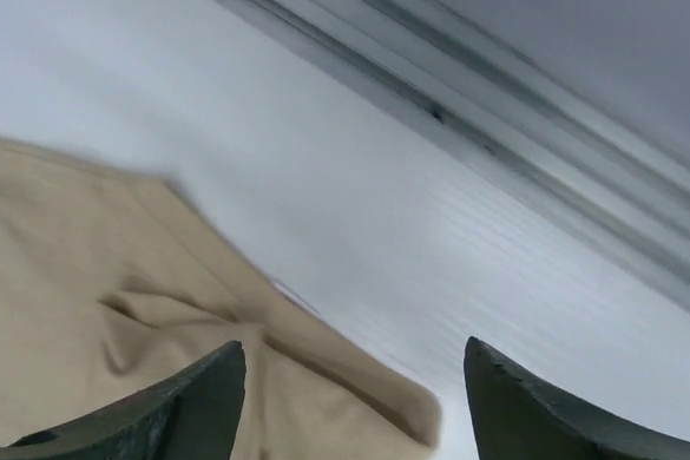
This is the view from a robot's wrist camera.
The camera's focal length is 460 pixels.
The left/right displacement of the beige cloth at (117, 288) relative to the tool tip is 14 cm left.
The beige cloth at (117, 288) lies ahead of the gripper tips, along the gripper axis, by 8 cm.
